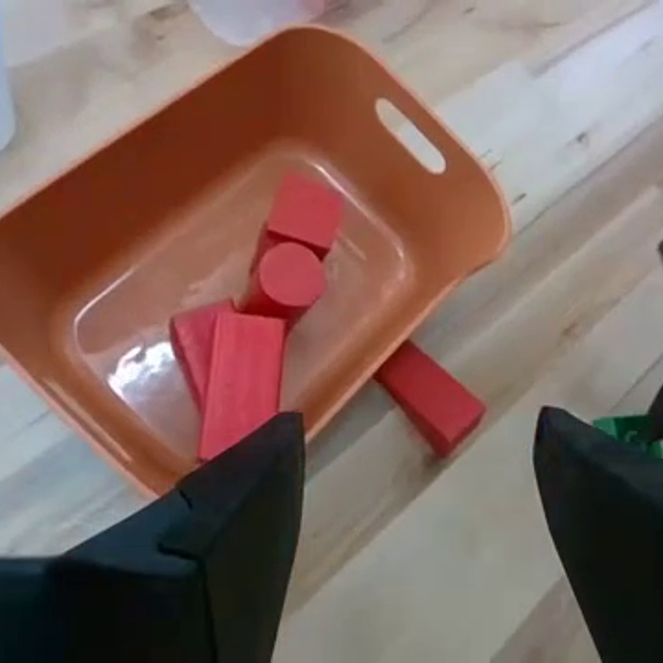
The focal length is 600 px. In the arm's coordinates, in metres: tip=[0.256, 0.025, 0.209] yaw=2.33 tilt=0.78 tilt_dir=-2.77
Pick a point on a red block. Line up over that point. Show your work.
Red block: at (441, 406)
Going straight down, the gripper lands at: (238, 516)
Gap right in the image: about 0.098 m
Gap up in the image: about 0.057 m
Image right, in the arm's axes = (cos(yaw), sin(yaw)) = (cos(2.33), sin(2.33)) = (-0.688, 0.725)
Image up, in the arm's axes = (-sin(yaw), cos(yaw)) = (-0.725, -0.688)
Move = gap right * image right + gap up * image up = 0.098 * (-0.688, 0.725) + 0.057 * (-0.725, -0.688) = (-0.109, 0.032) m
New position = tip + move = (0.256, 0.025) + (-0.109, 0.032) = (0.147, 0.057) m
Length of the move = sqrt((-0.109)^2 + 0.032^2) = 0.114 m
Already lined up (within 0.02 m)? 0.114 >= 0.02, so no
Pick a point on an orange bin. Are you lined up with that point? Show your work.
Orange bin: at (122, 247)
Going straight down, the gripper lands at: (238, 516)
Gap right in the image: about -0.069 m
Gap up in the image: about 0.123 m
Image right, in the arm's axes = (cos(yaw), sin(yaw)) = (cos(2.33), sin(2.33)) = (-0.688, 0.725)
Image up, in the arm's axes = (-sin(yaw), cos(yaw)) = (-0.725, -0.688)
Move = gap right * image right + gap up * image up = -0.069 * (-0.688, 0.725) + 0.123 * (-0.725, -0.688) = (-0.042, -0.135) m
New position = tip + move = (0.256, 0.025) + (-0.042, -0.135) = (0.214, -0.110) m
Length of the move = sqrt((-0.042)^2 + (-0.135)^2) = 0.141 m
Lined up (within 0.02 m)? 0.141 >= 0.02, so no
